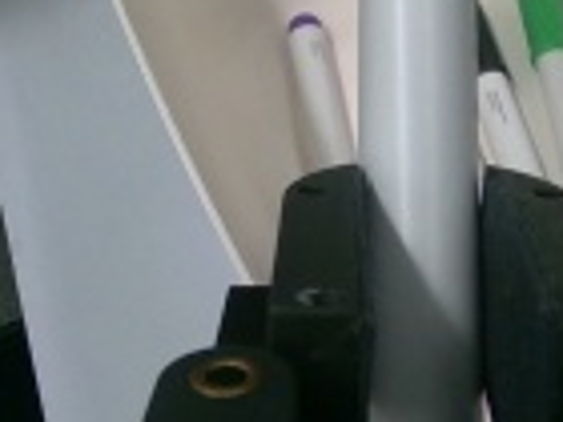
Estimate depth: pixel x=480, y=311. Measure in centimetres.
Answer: approx. 10.1 centimetres
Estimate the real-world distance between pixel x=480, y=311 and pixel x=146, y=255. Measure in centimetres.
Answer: approx. 25.5 centimetres
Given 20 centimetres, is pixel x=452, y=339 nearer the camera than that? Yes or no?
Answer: yes
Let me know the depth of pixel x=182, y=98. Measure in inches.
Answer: approx. 8.8 inches
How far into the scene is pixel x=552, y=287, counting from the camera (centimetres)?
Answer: approx. 7.7 centimetres
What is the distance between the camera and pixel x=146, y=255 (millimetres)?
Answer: approx. 345 millimetres
